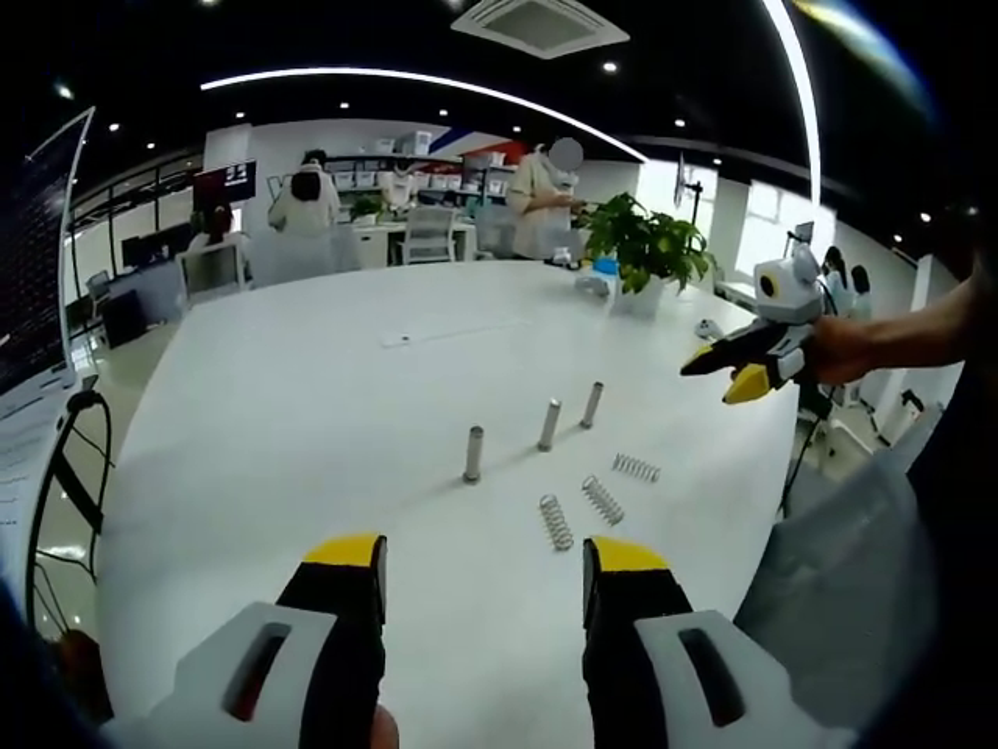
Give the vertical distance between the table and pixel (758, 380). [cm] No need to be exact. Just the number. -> 15
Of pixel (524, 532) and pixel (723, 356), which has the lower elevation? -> pixel (524, 532)
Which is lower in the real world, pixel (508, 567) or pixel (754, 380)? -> pixel (508, 567)
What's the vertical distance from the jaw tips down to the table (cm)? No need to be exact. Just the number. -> 12
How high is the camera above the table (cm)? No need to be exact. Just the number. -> 23
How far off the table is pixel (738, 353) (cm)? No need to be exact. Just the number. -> 14
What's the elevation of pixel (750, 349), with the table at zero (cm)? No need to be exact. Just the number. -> 15
